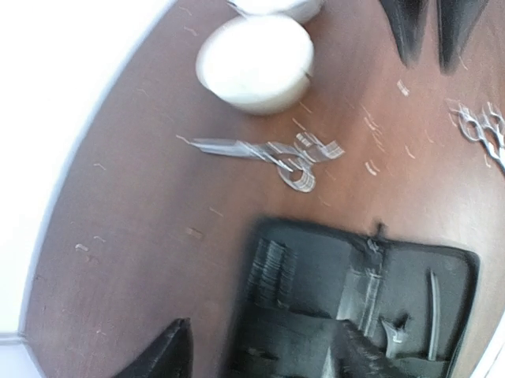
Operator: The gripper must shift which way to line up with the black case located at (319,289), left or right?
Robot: Right
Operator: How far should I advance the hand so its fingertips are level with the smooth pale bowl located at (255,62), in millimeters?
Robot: 258 mm
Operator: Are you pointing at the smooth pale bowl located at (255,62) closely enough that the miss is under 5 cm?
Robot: No
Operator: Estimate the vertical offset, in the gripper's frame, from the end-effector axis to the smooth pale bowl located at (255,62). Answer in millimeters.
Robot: Up: 113 mm
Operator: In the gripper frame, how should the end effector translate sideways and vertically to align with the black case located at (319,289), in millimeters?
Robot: Right: 50 mm; down: 75 mm
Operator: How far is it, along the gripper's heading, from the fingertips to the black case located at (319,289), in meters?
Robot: 0.102 m
